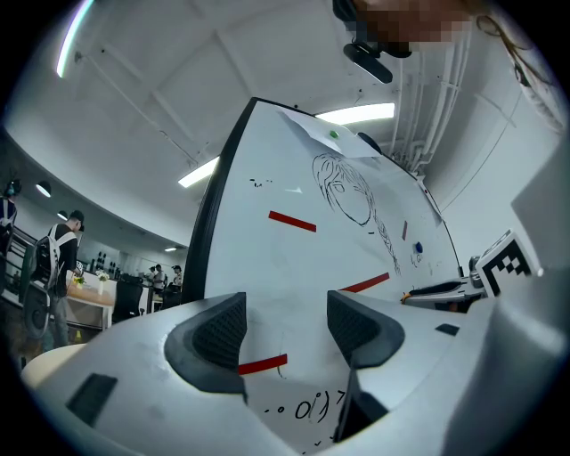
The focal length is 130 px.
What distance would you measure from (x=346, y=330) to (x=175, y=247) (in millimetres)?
4783

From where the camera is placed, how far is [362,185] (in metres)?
0.267

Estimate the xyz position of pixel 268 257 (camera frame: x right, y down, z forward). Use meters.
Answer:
(-0.019, 0.030, 0.135)

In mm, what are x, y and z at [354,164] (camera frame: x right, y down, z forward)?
(171, -163, 303)

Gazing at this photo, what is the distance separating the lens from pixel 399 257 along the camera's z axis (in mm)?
213

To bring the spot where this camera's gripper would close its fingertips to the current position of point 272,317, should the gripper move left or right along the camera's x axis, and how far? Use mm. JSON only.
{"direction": "left", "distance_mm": 21}

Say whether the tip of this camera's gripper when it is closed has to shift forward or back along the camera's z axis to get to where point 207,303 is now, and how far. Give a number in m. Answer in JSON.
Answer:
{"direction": "back", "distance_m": 0.045}

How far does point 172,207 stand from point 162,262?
1635mm

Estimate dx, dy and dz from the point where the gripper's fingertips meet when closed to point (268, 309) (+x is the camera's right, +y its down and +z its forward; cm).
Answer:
(-2.5, 2.2, 0.3)

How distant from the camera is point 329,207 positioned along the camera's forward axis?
0.653 feet

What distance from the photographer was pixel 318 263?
151 mm

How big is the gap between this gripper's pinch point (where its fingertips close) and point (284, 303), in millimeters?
24

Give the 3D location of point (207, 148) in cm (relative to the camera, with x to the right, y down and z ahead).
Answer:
(-158.3, -159.3, 221.7)

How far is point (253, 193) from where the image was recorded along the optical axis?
16.3cm

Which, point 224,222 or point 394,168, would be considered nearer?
point 224,222

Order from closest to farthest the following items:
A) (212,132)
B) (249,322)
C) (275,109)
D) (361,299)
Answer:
(361,299)
(249,322)
(275,109)
(212,132)

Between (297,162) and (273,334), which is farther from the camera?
(297,162)

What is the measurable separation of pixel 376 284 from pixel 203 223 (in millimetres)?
235

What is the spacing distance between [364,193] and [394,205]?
0.422 ft

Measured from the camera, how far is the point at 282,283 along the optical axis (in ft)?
0.421

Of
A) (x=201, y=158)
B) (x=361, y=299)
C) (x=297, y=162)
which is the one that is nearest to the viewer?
(x=361, y=299)

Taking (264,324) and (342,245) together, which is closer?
(264,324)

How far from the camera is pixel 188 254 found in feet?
0.350

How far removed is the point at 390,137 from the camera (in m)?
1.901

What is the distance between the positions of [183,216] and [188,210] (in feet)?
0.798

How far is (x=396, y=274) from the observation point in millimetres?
192

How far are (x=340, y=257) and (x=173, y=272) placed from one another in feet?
13.259
